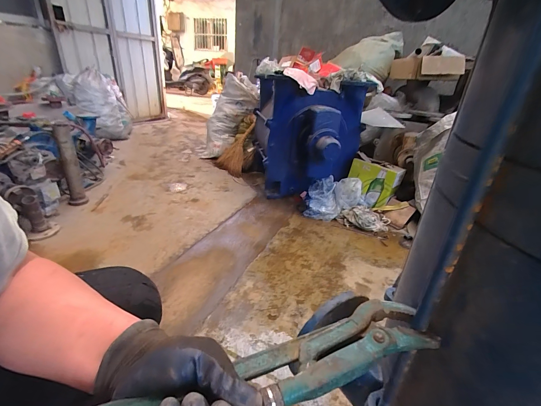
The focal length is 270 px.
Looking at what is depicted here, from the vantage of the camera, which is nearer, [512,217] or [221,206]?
[512,217]

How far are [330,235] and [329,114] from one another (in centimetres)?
67.6

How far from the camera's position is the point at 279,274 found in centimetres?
113.2

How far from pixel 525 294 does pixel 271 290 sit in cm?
91.0

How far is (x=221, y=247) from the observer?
50.31 inches

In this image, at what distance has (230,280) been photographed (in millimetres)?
1072

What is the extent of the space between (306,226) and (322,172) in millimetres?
370

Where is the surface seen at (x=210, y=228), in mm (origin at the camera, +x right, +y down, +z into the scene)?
(-316, 133, 1430)

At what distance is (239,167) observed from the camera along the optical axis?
2157 millimetres

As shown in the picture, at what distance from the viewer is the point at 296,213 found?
5.370 ft

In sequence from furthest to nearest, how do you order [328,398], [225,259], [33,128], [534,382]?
[33,128] → [225,259] → [328,398] → [534,382]

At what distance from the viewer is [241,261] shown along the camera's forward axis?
1.191 m

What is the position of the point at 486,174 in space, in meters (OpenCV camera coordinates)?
(0.171, -0.022, 0.213)

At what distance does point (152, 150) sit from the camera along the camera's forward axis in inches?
104.37

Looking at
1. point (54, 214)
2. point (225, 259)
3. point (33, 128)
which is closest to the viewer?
point (225, 259)

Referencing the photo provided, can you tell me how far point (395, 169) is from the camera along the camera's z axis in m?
1.669

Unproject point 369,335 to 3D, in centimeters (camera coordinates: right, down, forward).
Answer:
(10.3, 13.7, 27.8)

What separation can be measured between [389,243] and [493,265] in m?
1.270

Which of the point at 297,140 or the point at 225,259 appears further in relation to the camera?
the point at 297,140

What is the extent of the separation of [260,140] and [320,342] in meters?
1.740

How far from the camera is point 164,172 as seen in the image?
2031 mm

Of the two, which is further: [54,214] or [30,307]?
[54,214]

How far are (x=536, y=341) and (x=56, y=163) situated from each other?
1.878m
